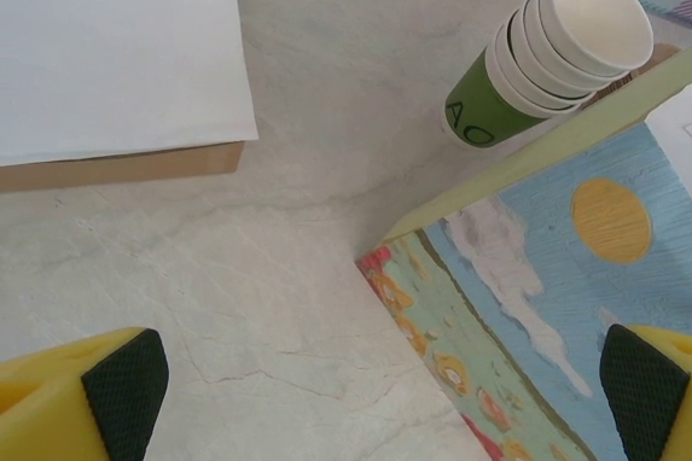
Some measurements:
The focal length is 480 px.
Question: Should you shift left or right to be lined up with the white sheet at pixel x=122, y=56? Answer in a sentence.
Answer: The lateral correction needed for the white sheet at pixel x=122, y=56 is to the left.

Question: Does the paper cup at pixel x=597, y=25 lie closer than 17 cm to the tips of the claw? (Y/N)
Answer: N

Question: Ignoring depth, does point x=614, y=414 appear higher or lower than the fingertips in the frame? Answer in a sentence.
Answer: Point x=614, y=414 is lower in the frame.

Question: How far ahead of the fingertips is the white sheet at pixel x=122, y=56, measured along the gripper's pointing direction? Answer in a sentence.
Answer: The white sheet at pixel x=122, y=56 lies ahead of the gripper tips, along the gripper axis, by 9.1 in.

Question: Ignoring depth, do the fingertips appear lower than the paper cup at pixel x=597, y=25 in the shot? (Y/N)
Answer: Y.

